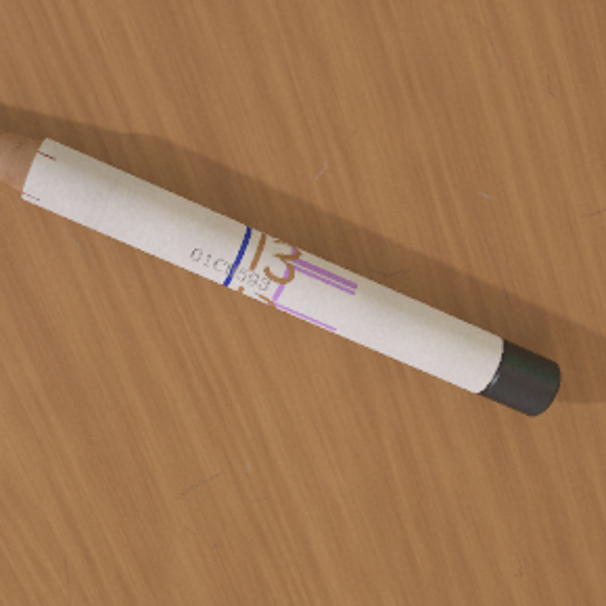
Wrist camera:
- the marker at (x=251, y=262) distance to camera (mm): 195
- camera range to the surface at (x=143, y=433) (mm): 216
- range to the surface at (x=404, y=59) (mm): 198
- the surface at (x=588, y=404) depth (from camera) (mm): 220
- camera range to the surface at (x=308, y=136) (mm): 201
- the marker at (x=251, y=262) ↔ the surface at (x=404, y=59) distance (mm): 47
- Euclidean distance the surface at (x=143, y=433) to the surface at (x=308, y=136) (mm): 70
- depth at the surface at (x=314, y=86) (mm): 198
